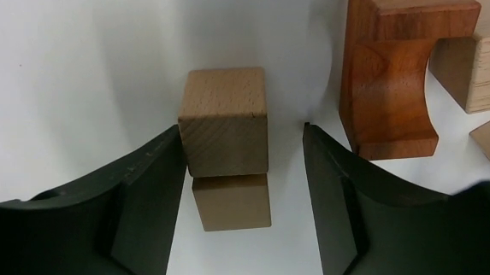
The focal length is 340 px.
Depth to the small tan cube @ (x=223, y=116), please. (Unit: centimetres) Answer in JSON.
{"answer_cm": 11.0}
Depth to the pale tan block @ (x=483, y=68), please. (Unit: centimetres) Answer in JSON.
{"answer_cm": 10.2}
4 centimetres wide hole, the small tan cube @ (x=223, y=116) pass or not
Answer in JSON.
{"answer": true}
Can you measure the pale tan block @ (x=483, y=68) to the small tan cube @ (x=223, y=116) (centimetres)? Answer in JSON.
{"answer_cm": 8.3}
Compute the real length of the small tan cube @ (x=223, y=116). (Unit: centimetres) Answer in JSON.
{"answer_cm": 4.1}
